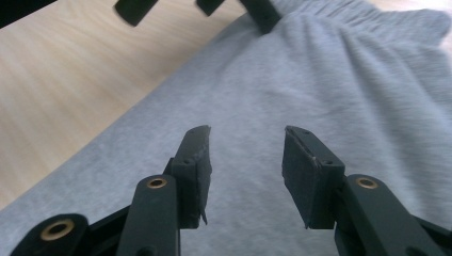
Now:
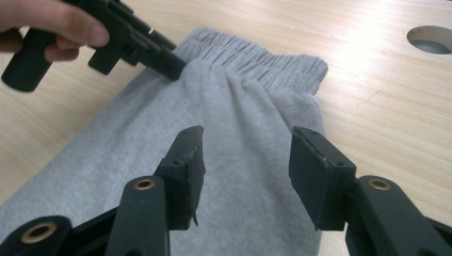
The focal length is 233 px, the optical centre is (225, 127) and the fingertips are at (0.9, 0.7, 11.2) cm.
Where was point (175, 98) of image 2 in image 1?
[275, 46]
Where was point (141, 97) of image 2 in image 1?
[234, 45]
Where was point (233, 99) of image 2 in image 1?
[347, 48]
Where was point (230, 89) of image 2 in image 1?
[343, 38]
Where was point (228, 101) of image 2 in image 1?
[343, 49]
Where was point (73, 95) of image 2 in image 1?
[156, 42]
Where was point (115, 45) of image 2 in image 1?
out of view
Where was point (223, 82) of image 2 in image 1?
[333, 31]
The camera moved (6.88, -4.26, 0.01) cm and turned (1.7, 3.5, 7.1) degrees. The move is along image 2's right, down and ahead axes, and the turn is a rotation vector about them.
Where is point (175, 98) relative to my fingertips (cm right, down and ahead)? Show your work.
In image 1: (275, 46)
Lens distortion: small
Corrected for the turn = (275, 46) rotated by (-1.7, -3.5, -7.1) degrees = (250, 50)
Parallax in x = 250 - 175 = 75 px
Pixels from centre = 250 - 225 = 25 px
Depth = (focal length · move right - pixels from centre · move ahead) / parallax = (233 · 6.88 - 25 · 0.01) / 75 = (1603.04 - 0.25) / 75 = 1602.79 / 75 = 21.4 cm
Right of the camera = (x - centre x) · depth / focal length = (175 - 225) · 21.4 / 233 = -4.6 cm
Down from the camera = (y - centre y) · depth / focal length = (98 - 127) · 21.4 / 233 = -2.7 cm
From the fingertips = (right, down, depth) - fingertips = (-4.6, -2.7, 21.4) - (0.9, 0.7, 11.2) = (-5.5, -3.4, 10.2) cm
Between the fingers? no
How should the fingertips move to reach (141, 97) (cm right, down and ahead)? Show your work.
In image 1: (234, 45)
Lens distortion: small
Corrected for the turn = (234, 45) rotated by (-1.7, -3.5, -7.1) degrees = (210, 53)
Parallax in x = 210 - 141 = 69 px
Pixels from centre = 210 - 225 = -15 px
Depth = (focal length · move right - pixels from centre · move ahead) / parallax = (233 · 6.88 - (-15) · 0.01) / 69 = (1603.04 - (-0.15)) / 69 = 1603.19 / 69 = 23.2 cm
Right of the camera = (x - centre x) · depth / focal length = (141 - 225) · 23.2 / 233 = -8.4 cm
Down from the camera = (y - centre y) · depth / focal length = (97 - 127) · 23.2 / 233 = -3.0 cm
From the fingertips = (right, down, depth) - fingertips = (-8.4, -3.0, 23.2) - (0.9, 0.7, 11.2) = (-9.3, -3.7, 12.0) cm
Between the fingers? no
